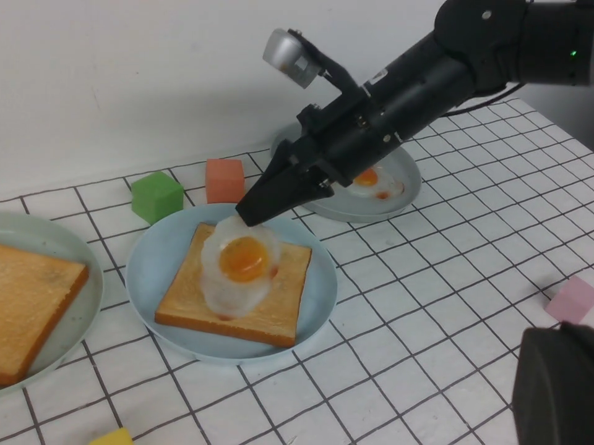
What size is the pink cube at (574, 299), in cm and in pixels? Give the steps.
Actual span ≈ 5.0 cm
Edge pixels: (558, 320), (588, 283)
Apparent span = √((588 − 558)² + (320 − 283)²) = 48 px
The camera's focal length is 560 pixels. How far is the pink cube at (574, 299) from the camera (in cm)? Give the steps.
Distance = focal length × actual span ÷ apparent span = 560 × 5.0 ÷ 48 = 58.3 cm
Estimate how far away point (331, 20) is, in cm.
63.5
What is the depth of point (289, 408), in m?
0.445
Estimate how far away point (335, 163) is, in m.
0.420
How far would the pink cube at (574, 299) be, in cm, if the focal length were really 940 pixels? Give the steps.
Distance = focal length × actual span ÷ apparent span = 940 × 5.0 ÷ 48 = 97.9 cm
